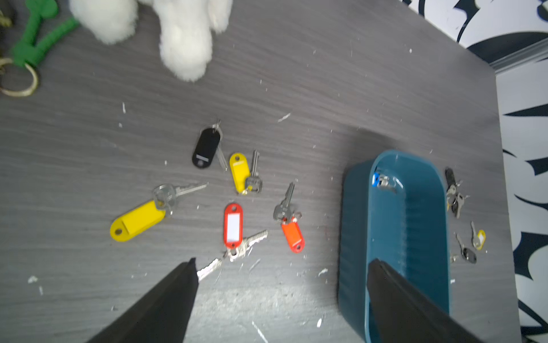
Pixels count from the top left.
Q1. Suppose the gripper picks items starting from the bottom of the frame and working up. Which of the silver key at (x=282, y=210) or the black fob key at (x=210, y=136) does it pick second?
A1. the black fob key

Q2. Would an arrow drawn from the gripper pointing away from the black fob key at (x=210, y=136) aim to the left or right?
A2. right

